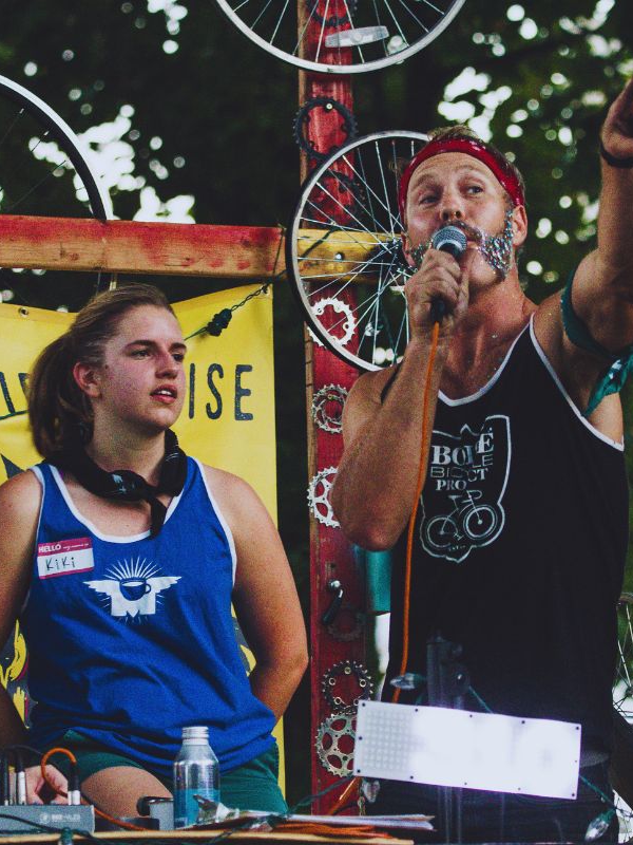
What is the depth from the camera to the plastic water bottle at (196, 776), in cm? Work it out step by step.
Edge pixels: (195, 725), (195, 825)
Physical span across the line of sight ~ 20.1 cm
Apparent span = 825 - 725 = 100 px
Focal length ~ 3050 px
Depth = focal length * physical span / apparent span = 3050 * 20.1 / 100 = 613.1 cm
